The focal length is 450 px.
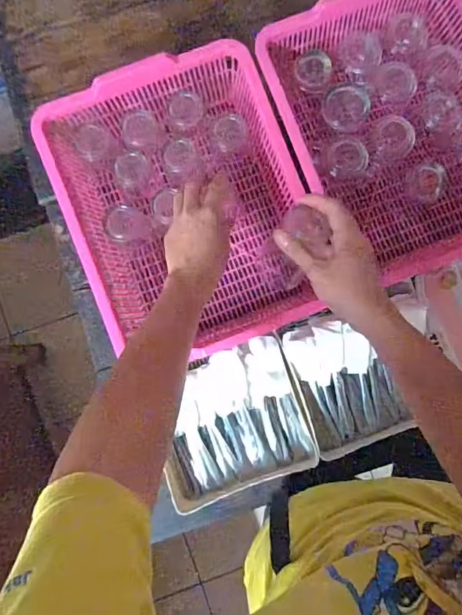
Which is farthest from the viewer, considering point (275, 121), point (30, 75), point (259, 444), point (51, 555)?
point (30, 75)

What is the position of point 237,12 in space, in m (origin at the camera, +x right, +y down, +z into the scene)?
(0.013, -0.488, 0.745)

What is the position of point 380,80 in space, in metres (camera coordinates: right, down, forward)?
(0.212, -0.319, 0.619)

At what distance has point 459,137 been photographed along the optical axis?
25.40 inches

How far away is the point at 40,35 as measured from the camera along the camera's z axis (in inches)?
29.37

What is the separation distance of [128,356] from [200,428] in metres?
0.261

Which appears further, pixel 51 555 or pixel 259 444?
pixel 259 444

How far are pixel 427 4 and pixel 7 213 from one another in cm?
132.5

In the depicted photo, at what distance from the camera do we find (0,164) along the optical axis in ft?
4.708

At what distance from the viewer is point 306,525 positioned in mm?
518

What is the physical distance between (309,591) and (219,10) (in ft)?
2.645

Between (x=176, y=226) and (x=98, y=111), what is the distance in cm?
20.2

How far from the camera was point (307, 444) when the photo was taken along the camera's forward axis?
661 mm

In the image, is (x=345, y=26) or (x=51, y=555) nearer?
(x=51, y=555)

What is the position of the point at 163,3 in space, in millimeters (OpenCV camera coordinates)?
(-108, -496, 746)

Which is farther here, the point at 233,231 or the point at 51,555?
the point at 233,231

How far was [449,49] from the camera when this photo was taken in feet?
2.050

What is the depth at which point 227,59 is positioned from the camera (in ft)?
2.061

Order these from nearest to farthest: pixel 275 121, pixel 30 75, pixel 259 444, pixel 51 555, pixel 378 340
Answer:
pixel 51 555 < pixel 378 340 < pixel 275 121 < pixel 259 444 < pixel 30 75

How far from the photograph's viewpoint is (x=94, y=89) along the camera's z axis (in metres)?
0.605

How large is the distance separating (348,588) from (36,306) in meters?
1.363

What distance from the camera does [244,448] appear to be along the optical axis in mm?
672
